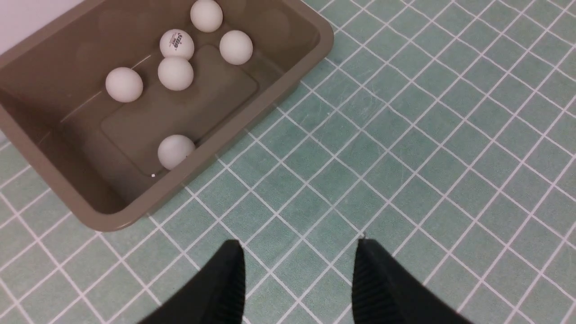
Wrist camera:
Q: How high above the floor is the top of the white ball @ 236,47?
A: 43 mm
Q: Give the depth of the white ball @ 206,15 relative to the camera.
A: 492 mm
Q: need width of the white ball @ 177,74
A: 39 mm
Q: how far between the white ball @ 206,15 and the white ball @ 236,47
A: 61 mm
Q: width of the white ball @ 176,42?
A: 38 mm
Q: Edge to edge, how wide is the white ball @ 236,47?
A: 39 mm
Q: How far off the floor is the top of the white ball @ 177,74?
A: 42 mm
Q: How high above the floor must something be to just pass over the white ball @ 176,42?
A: 44 mm
